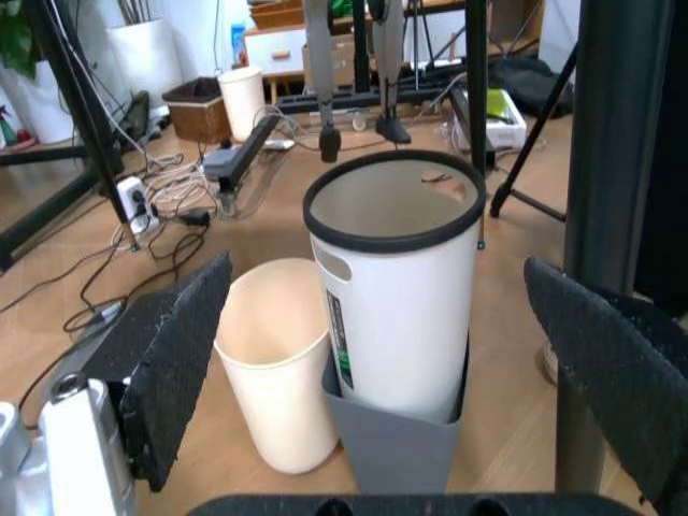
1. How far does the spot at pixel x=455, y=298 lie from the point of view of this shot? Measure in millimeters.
401 mm
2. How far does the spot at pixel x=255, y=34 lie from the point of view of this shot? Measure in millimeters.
2161 mm
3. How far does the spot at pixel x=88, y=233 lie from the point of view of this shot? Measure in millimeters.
1473 mm
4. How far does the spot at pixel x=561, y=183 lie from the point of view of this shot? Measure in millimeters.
1293 mm
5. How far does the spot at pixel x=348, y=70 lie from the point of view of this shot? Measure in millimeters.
2025 mm
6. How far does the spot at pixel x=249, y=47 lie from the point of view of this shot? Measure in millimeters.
2202 mm
